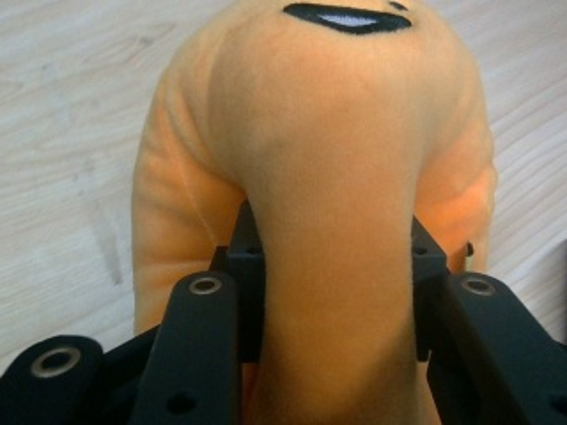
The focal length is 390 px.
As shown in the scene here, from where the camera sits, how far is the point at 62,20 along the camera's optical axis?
25.4 cm

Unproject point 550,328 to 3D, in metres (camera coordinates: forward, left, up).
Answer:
(0.162, -0.113, -0.049)

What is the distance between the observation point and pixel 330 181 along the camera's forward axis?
3.05 inches

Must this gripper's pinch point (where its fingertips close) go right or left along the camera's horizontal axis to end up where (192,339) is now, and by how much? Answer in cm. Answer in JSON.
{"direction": "left", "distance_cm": 2.4}

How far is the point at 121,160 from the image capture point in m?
0.21

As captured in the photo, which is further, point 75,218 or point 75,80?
point 75,80

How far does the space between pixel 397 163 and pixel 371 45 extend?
1.10 inches

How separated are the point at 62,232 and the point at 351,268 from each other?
0.17m

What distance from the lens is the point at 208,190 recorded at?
12.4 cm

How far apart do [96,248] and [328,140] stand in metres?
0.15

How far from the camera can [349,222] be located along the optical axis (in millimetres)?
77

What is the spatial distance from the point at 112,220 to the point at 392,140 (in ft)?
0.52

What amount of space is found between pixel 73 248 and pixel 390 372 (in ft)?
0.56

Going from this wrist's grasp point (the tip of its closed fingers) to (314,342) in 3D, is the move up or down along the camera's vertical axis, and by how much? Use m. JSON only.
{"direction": "down", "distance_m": 0.018}

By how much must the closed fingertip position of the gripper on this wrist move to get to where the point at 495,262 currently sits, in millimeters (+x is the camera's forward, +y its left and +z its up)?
(60, -86, -15)

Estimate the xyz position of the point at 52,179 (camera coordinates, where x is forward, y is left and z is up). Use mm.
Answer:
(205, 124, 18)

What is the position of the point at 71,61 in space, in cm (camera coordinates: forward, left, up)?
(23.9, 13.2, 9.5)

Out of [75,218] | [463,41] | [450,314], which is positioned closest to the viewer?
[450,314]

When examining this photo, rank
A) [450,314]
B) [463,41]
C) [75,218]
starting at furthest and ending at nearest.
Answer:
[463,41] > [75,218] > [450,314]

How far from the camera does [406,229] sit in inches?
3.19

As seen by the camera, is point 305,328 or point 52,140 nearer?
point 305,328

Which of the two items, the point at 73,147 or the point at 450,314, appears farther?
the point at 73,147

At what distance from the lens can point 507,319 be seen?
65 millimetres

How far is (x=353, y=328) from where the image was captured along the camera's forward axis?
2.96 inches

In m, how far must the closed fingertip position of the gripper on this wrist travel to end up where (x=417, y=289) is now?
0.04

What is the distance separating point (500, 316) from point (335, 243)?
0.03 m

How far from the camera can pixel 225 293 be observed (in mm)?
74
